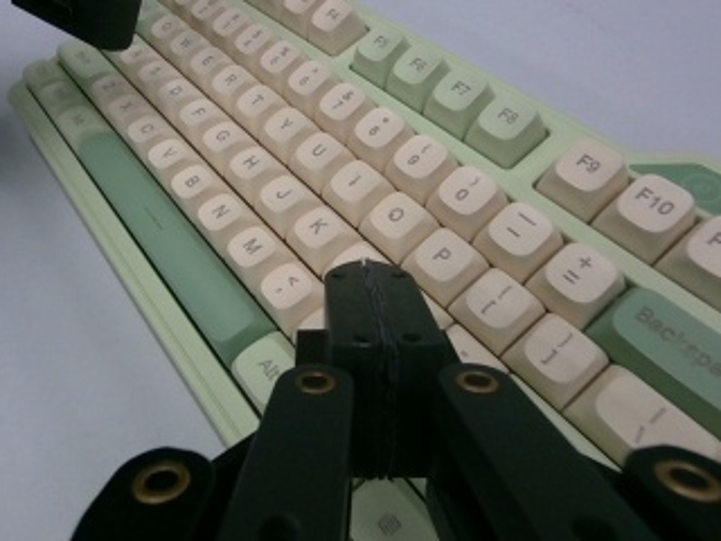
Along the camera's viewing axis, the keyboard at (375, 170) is 161 mm out.
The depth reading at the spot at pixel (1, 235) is 202 mm.
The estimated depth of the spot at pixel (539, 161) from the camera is 153 mm.
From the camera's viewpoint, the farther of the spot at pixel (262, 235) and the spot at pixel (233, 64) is the spot at pixel (233, 64).
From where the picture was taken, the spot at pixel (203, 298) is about 143 mm away.
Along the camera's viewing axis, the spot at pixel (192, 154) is 174 mm out.
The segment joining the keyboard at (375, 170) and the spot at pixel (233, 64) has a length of 83 mm.
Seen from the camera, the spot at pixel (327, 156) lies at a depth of 161 mm.
